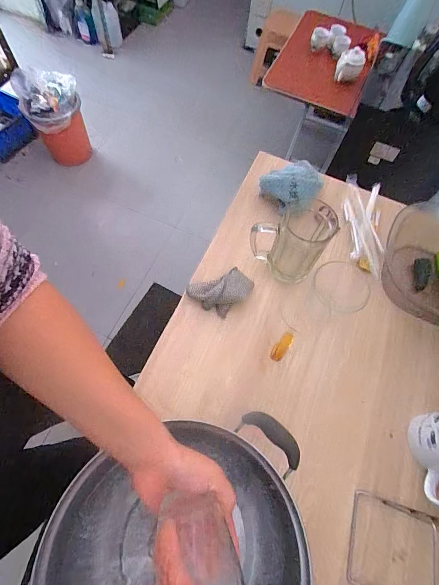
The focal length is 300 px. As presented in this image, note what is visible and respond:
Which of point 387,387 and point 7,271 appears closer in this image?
point 7,271

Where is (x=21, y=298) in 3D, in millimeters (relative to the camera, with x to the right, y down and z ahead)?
(-158, 5, 241)

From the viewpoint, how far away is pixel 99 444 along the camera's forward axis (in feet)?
0.919

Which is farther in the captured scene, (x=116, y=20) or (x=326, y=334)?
(x=116, y=20)

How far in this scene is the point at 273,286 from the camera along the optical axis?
518mm

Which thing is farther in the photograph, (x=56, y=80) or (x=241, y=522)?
(x=56, y=80)

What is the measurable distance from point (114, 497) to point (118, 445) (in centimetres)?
13.7

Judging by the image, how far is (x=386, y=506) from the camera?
1.303 feet

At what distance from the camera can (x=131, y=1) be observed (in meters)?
1.865

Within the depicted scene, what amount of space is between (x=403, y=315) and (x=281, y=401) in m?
0.257

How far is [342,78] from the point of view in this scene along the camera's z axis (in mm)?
1313

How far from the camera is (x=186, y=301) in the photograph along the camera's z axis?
492mm

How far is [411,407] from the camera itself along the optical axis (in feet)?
1.506

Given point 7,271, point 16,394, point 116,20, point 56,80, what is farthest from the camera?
point 116,20

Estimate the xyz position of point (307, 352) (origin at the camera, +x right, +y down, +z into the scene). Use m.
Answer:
(0.139, 0.095, 0.478)

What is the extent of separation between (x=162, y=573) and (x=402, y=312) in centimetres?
48.5

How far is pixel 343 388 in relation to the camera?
0.468 metres

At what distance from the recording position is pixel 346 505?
1.313ft

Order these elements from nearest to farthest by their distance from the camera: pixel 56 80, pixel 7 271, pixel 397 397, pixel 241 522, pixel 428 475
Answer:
pixel 7 271, pixel 241 522, pixel 428 475, pixel 397 397, pixel 56 80

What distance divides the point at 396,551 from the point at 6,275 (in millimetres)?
530

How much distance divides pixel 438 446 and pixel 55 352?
461mm

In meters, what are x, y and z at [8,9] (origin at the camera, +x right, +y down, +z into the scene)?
(-1.340, -1.801, 1.926)

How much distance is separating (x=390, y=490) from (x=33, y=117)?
165.6 centimetres
